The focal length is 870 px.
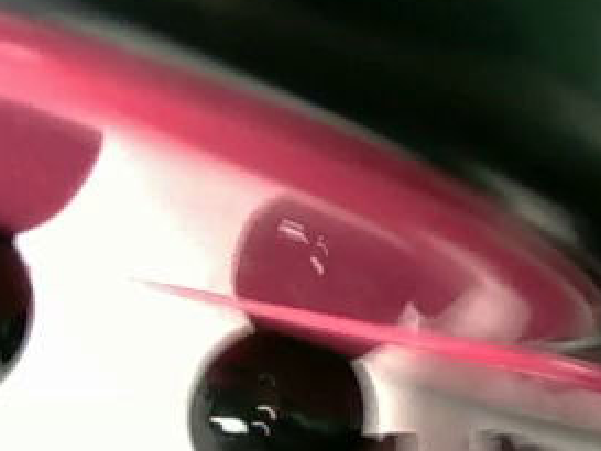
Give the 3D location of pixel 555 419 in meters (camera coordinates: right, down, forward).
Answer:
(0.043, 0.033, 0.142)

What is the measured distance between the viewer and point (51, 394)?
0.977 ft

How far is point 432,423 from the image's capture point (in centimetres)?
16.3

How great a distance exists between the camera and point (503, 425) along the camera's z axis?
0.150 meters

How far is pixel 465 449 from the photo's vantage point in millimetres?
154

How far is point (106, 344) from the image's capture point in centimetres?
28.2

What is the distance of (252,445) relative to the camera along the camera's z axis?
0.441 ft

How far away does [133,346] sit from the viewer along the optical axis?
0.878 feet

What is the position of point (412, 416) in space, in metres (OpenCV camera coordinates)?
(0.022, 0.038, 0.167)

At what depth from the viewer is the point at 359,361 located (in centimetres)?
14.6

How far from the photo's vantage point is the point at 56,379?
0.300 meters
